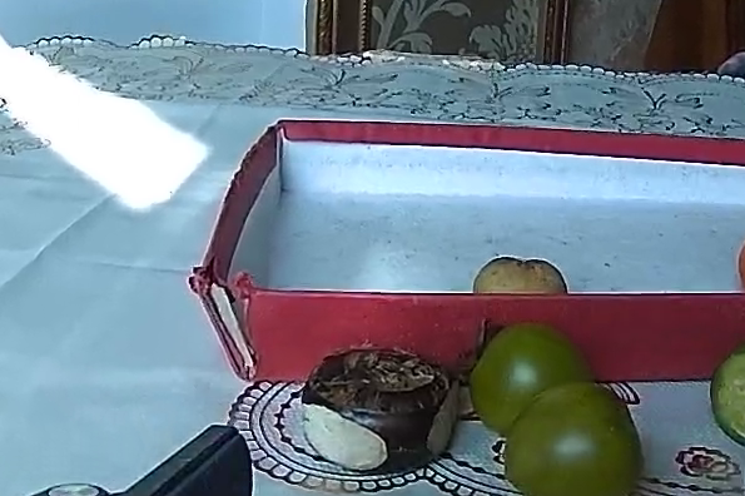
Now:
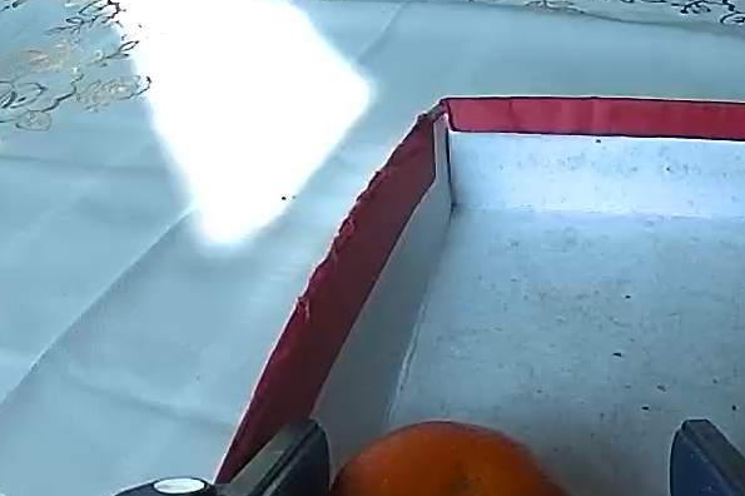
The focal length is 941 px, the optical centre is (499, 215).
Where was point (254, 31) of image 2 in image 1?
[115, 118]
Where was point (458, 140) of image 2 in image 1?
[287, 147]
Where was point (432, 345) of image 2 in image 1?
[284, 238]
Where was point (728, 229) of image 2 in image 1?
[446, 198]
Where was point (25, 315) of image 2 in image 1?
[20, 235]
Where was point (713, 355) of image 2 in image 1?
[442, 242]
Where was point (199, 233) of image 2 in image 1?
[122, 204]
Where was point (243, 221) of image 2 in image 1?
[149, 199]
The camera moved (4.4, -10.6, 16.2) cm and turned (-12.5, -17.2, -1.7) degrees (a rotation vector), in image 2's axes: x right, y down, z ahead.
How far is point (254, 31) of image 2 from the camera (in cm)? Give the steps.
Same point in image 1: (115, 118)
Lens distortion: too large to triangulate
Estimated depth ≈ 40.8 cm
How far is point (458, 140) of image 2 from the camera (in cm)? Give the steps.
Same point in image 1: (287, 147)
Lens distortion: small
Without the rotation = (287, 147) rotated by (12.5, 17.2, 1.7) degrees = (577, -66)
Disparity in y = -66 - 140 = -206 px
Pixels from centre = -66 - 215 = -281 px
Depth = (focal length · move down - pixels from centre · move ahead) / disparity = (941 · (-10.6) - (-281) · 16.2) / (-206) = (-9974.6 - (-4552.2)) / (-206) = -5422.4 / (-206) = 26.3 cm
